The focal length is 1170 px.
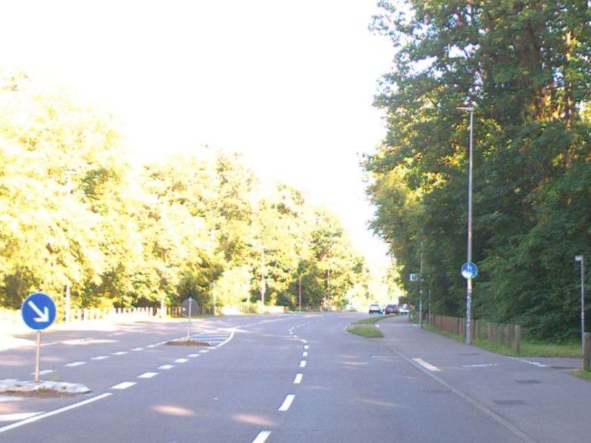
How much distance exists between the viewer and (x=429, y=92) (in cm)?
5497

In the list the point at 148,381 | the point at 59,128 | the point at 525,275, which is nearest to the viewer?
the point at 148,381

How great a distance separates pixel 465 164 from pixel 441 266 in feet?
32.5

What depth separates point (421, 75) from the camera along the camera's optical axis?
177 feet

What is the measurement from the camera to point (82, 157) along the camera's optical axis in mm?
72654

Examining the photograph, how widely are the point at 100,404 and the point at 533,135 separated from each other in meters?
31.3

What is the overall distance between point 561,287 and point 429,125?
50.7 feet

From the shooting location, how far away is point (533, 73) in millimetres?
44992

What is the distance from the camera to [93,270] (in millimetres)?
72036

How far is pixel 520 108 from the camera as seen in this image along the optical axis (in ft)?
158

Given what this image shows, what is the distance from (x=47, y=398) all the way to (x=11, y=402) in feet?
2.67

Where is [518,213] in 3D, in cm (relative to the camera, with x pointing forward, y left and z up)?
(5041, -969, 33)

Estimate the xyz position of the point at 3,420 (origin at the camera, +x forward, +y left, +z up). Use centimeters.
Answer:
(1529, 372, -243)

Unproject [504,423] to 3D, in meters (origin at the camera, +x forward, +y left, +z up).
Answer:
(15.62, -2.83, -2.62)

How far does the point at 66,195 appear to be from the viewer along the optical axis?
69639 mm

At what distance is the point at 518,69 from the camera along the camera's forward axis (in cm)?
4483

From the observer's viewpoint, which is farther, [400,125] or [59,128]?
[59,128]

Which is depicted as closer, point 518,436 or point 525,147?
point 518,436

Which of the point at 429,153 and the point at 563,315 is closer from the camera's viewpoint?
the point at 563,315

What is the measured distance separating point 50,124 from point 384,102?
87.4 ft

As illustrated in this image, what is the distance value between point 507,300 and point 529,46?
31.7 feet

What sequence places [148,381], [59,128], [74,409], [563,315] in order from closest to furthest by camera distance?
[74,409] → [148,381] → [563,315] → [59,128]

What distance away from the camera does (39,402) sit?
18.1 m
